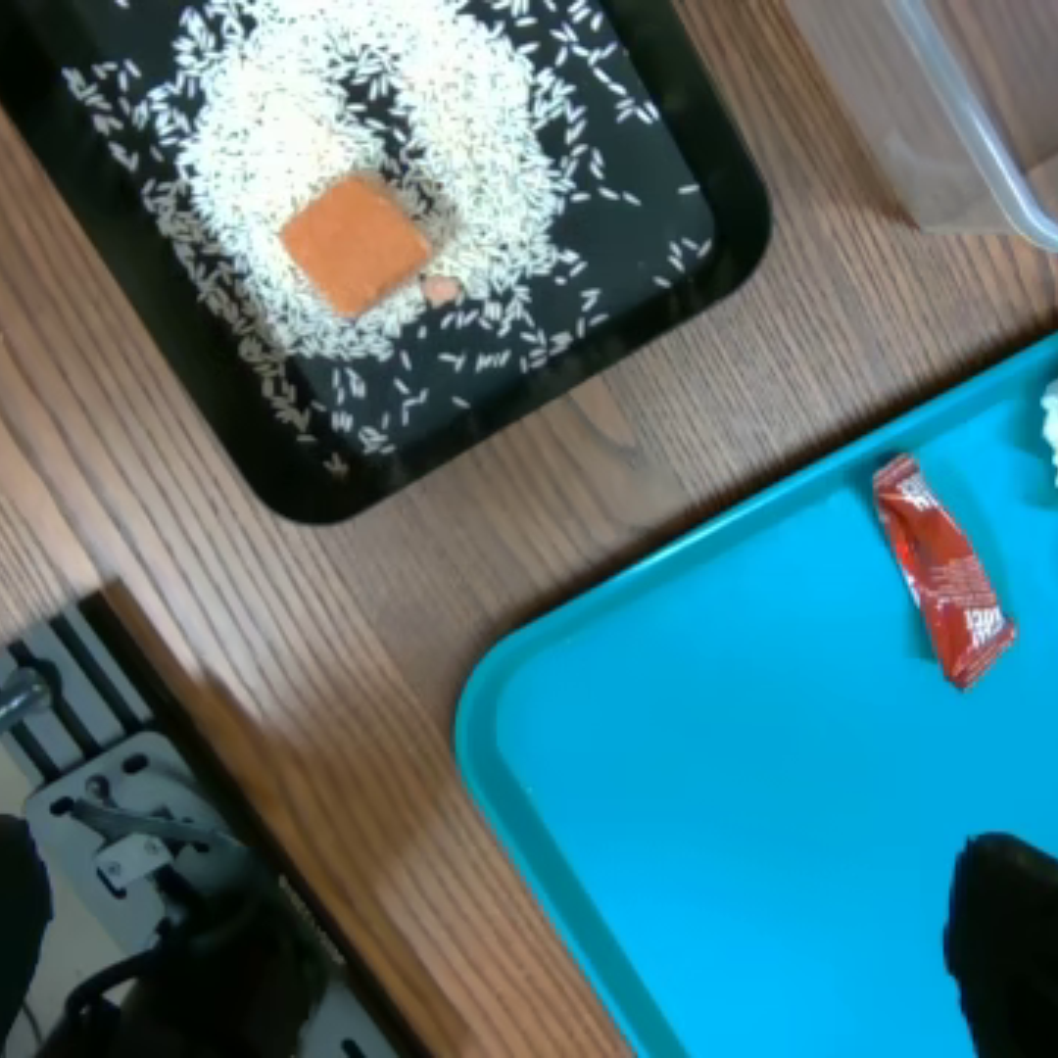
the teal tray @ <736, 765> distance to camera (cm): 37
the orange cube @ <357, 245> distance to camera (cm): 31
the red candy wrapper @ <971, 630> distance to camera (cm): 33
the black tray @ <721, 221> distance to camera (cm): 32
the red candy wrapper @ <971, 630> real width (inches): 1
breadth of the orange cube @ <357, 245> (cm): 4
